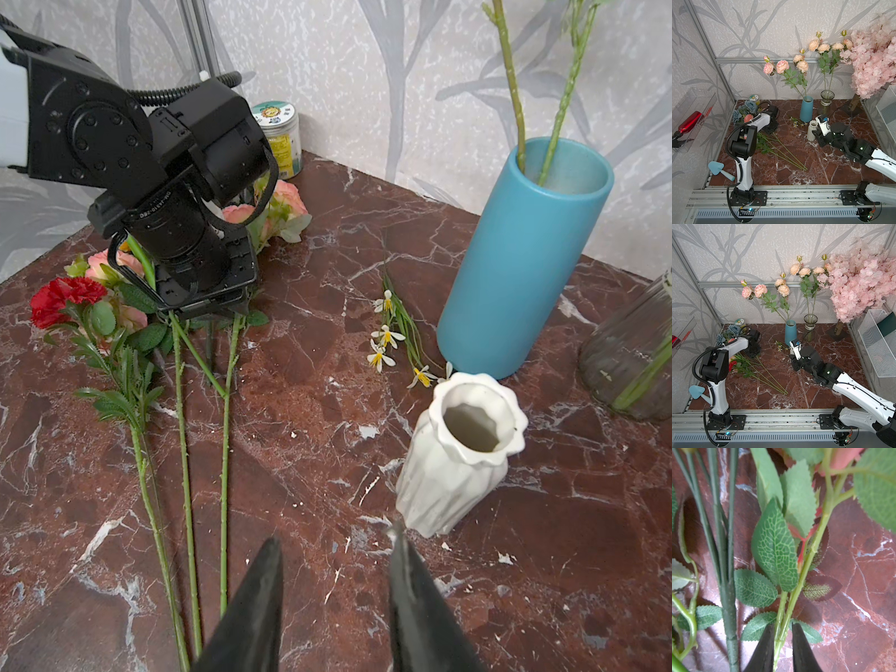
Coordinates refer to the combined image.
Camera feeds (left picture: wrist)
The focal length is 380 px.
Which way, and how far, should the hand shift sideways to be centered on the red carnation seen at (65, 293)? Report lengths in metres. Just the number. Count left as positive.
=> 0.284
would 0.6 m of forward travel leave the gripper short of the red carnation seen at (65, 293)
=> no
